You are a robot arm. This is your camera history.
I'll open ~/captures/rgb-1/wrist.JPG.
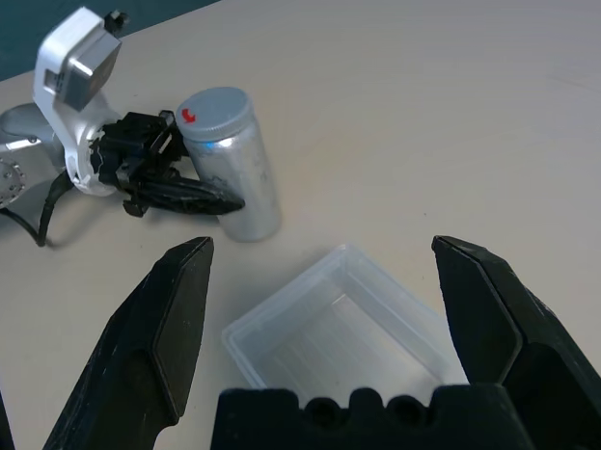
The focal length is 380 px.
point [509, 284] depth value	9 centimeters
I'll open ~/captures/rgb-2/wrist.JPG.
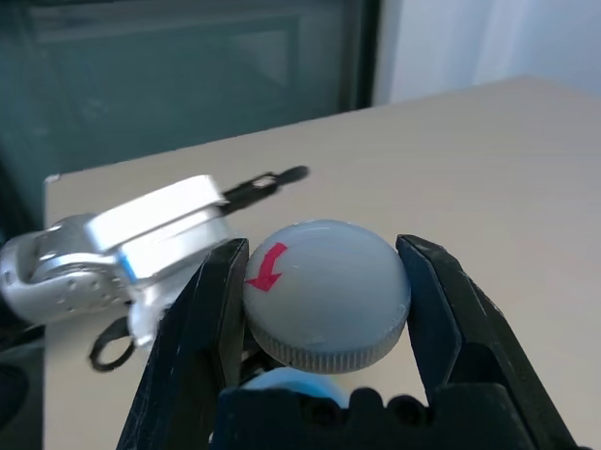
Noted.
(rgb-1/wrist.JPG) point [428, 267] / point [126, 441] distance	26 centimeters
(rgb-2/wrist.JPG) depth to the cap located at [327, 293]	11 centimeters
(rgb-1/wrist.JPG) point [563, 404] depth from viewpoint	7 centimeters
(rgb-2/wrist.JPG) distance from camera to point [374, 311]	11 centimeters
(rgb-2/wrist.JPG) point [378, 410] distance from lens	6 centimeters
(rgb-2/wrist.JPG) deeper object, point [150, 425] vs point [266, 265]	Point [266, 265]
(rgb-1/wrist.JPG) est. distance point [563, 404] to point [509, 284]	3 centimeters
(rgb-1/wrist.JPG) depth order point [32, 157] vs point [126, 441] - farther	Point [32, 157]
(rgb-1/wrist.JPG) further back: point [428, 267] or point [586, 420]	Point [428, 267]
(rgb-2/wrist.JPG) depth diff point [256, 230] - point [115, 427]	24 centimeters
